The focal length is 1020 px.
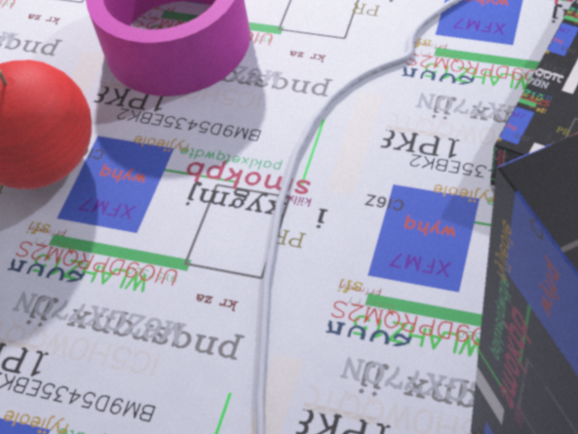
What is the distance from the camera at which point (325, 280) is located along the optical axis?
0.559m

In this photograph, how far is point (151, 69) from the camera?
0.631m

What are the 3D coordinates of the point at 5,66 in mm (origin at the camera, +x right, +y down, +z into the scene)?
(-160, -85, 583)

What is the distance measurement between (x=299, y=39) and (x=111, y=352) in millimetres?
246

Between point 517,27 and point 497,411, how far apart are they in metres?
0.305

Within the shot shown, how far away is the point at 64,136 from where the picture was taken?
1.894 ft

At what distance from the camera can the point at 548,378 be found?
359 millimetres

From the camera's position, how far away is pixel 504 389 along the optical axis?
41.5 centimetres

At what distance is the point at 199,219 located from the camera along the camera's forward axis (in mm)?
592

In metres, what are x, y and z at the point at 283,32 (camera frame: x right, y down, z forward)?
(-0.004, -0.122, 0.673)

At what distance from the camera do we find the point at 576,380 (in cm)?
33.3

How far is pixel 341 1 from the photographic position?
684 mm

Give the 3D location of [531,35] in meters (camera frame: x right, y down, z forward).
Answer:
(0.156, -0.117, 0.648)

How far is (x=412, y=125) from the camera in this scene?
0.616 metres
